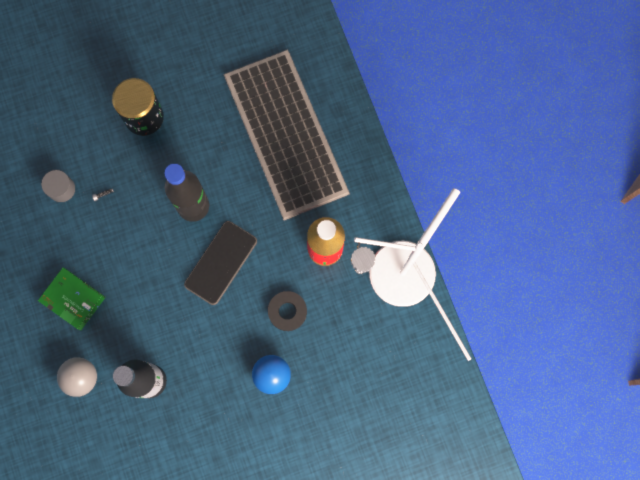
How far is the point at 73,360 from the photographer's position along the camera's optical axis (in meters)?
1.547

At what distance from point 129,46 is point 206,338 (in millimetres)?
576

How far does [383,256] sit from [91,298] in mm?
525

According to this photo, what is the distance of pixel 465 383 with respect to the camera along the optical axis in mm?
1599

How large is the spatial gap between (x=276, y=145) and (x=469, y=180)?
1.098 metres

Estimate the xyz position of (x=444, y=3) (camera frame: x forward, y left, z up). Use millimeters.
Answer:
(2733, -378, 717)

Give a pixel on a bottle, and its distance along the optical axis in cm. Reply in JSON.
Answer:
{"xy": [140, 379], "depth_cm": 142.2}

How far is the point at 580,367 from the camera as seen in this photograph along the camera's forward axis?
8.301 feet

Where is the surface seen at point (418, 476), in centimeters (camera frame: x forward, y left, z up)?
(156.8, -17.1, -41.2)

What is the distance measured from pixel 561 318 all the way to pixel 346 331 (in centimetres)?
113.9

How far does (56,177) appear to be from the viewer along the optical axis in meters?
1.622

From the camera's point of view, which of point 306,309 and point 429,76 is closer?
point 306,309

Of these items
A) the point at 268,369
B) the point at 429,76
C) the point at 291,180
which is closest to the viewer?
the point at 268,369

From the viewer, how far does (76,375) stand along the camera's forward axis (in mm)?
1530

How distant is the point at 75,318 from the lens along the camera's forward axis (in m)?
1.587

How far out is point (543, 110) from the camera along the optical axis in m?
2.671

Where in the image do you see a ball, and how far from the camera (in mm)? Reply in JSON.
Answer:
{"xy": [271, 374], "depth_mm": 1532}

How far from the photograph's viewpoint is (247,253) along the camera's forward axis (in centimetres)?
163.1

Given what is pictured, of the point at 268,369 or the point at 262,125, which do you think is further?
the point at 262,125
